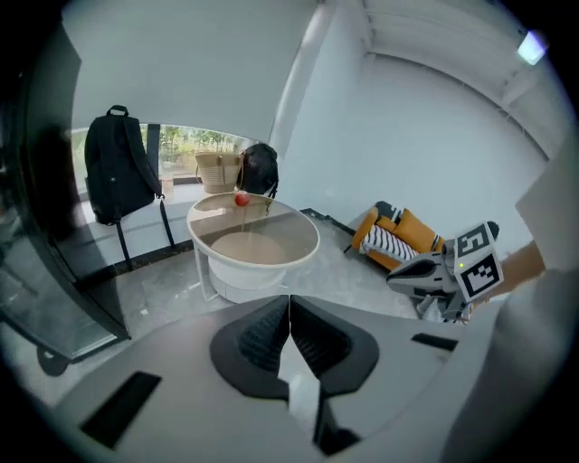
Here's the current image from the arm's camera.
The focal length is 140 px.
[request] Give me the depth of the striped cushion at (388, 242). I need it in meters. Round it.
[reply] approximately 1.17 meters
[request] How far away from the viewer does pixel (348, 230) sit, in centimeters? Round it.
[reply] approximately 202 centimeters
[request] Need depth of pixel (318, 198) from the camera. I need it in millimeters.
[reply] approximately 2147 millimeters
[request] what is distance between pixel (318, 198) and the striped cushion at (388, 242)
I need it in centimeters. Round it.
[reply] approximately 126 centimeters
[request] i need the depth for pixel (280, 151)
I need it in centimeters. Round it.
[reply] approximately 114 centimeters
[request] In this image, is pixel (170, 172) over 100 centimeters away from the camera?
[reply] no
